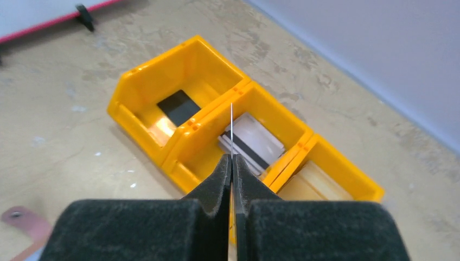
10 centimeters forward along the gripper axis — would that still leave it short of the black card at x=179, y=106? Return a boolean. true
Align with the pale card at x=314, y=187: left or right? right
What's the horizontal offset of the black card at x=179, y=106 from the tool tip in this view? 9.1 centimeters left
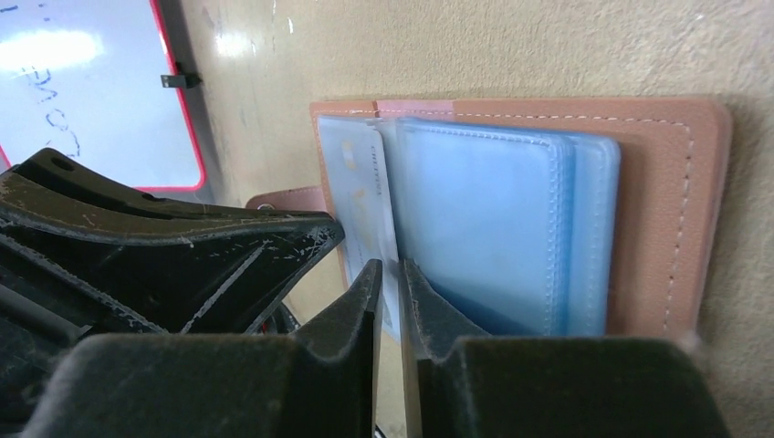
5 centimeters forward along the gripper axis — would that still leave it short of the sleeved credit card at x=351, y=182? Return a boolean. false
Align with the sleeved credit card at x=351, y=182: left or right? left
